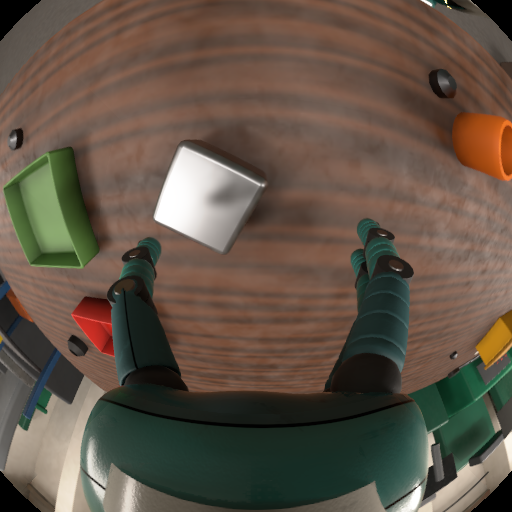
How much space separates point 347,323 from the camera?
34.3cm

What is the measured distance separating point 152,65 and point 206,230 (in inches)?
8.33

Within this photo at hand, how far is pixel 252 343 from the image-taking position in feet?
1.230

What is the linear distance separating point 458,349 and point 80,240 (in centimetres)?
132.3

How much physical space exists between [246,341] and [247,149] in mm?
333

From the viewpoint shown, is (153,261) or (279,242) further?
(279,242)

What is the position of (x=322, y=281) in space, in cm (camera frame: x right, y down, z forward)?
(9.9, 3.8, 28.7)

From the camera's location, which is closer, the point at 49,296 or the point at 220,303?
the point at 220,303

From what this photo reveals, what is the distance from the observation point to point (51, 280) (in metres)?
0.315

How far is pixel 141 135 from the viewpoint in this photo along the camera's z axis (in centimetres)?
18.0

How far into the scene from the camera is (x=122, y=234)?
9.84 inches

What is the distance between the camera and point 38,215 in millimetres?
219

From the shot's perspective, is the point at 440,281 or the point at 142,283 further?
the point at 440,281

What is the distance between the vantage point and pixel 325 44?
121 millimetres

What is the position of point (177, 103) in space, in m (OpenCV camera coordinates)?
(-0.085, -0.166, 0.163)

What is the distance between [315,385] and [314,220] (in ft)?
1.741

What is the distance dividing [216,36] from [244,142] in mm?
138

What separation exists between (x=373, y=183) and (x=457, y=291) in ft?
1.325

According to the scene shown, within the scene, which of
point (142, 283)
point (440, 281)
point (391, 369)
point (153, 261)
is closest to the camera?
point (391, 369)

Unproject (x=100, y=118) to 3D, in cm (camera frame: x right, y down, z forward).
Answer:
(-19.9, -17.6, 15.9)

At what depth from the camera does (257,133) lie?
185 millimetres

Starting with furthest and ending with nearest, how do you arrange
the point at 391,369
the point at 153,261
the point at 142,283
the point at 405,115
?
the point at 405,115
the point at 153,261
the point at 142,283
the point at 391,369

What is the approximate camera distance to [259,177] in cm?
16.3
